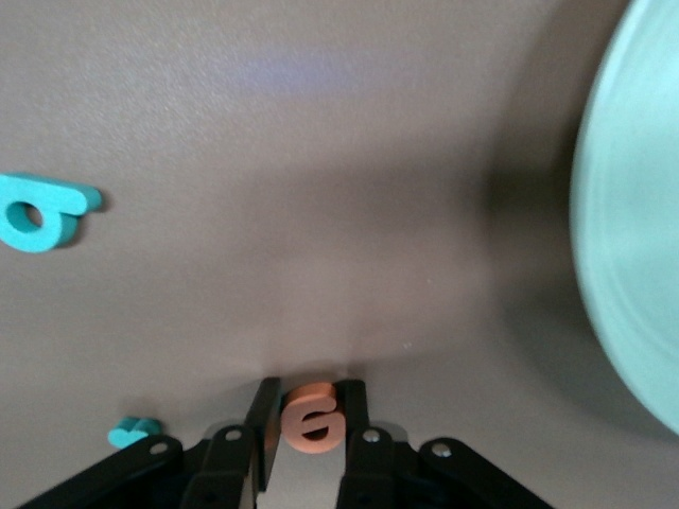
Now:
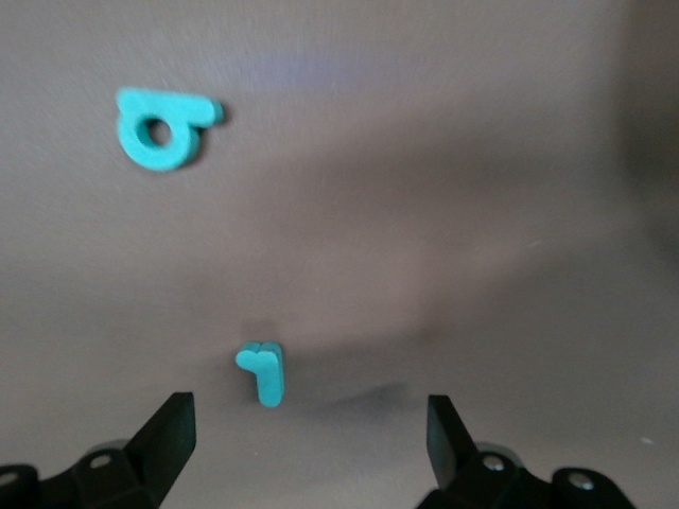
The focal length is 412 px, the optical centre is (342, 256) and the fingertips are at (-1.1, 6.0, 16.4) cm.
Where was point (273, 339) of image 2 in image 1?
[150, 415]
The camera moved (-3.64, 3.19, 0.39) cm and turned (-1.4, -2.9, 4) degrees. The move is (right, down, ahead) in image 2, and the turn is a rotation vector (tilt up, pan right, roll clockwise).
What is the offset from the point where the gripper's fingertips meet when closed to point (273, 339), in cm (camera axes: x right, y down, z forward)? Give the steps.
In image 1: (150, 415)
Lens distortion: small
Corrected for the turn = (150, 415) rotated by (1.4, 2.9, -4) degrees = (187, 412)
Shift in x = 187 − 273 = -86 px
Pixels from centre = 187 − 342 = -155 px
Depth = (focal length × move right − pixels from centre × move ahead) ÷ shift = (412 × (-3.64) − (-155) × 0.39) ÷ (-86) = (-1499.68 − (-60.45)) ÷ (-86) = -1439.23 ÷ (-86) = 16.7 cm
Right of the camera = (x − centre x) × depth ÷ focal length = (273 − 342) × 16.7 ÷ 412 = -2.8 cm
Down from the camera = (y − centre y) × depth ÷ focal length = (339 − 256) × 16.7 ÷ 412 = 3.4 cm
Offset = (right, down, depth) − fingertips = (-2.8, 3.4, 16.7) − (-1.1, 6.0, 16.4) = (-1.7, -2.6, 0.3) cm
Between the fingers? no
